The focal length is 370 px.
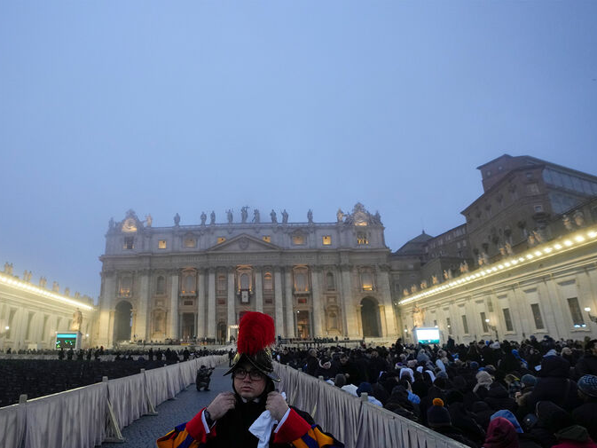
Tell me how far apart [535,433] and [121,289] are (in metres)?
57.6

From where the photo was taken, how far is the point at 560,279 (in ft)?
79.4

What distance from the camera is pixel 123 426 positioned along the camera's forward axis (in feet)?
28.6

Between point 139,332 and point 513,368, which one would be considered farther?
point 139,332

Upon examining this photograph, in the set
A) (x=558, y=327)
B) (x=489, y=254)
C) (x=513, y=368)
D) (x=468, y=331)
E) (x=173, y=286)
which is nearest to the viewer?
(x=513, y=368)

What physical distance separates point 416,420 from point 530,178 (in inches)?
1500

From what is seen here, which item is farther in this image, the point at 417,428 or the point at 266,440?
the point at 417,428

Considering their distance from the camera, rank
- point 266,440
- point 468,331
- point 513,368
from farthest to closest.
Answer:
point 468,331 > point 513,368 > point 266,440

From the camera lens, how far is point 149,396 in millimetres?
10608

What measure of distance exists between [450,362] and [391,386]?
6.67 m

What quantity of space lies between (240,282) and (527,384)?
164 feet

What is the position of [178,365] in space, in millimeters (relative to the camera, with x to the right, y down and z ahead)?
(-4903, 5751, 14820)

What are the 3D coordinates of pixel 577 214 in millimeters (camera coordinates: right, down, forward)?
(15220, -517, 22214)

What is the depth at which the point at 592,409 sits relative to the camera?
401 cm

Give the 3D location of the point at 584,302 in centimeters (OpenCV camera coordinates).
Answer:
(1573, 436, 2242)

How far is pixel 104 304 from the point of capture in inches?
2057

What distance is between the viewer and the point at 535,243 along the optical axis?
26.6 m

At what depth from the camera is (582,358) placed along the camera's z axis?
25.2ft

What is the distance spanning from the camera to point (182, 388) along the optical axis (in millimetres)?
15723

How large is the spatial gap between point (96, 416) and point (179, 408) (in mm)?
4452

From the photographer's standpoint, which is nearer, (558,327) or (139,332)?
(558,327)

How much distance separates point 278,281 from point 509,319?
100ft

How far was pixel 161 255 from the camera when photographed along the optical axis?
54.4 meters
